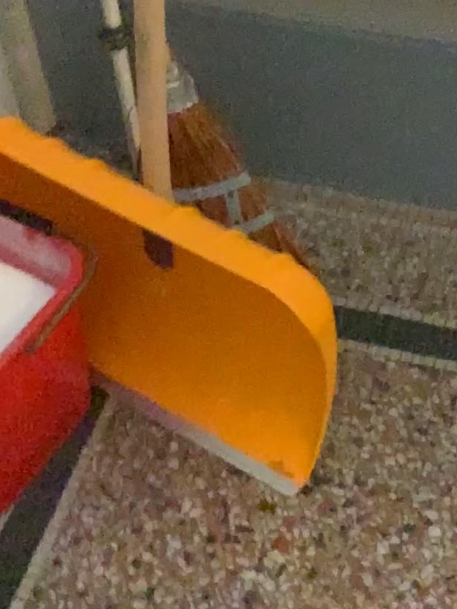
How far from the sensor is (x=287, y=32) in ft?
5.26

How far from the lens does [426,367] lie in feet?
5.14

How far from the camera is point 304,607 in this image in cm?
136

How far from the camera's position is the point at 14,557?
145 cm

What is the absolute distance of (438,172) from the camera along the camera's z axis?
5.55ft

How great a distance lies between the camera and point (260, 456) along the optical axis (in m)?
1.49

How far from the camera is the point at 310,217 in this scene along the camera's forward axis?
69.0 inches

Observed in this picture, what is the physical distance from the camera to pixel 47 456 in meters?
1.53

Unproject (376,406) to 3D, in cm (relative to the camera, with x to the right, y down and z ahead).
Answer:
(19, 13, 154)

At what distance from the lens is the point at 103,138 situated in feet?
6.10

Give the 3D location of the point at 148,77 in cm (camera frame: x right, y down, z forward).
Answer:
(-9, -26, 136)

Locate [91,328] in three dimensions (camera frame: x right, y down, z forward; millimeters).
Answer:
(-182, 32, 1610)
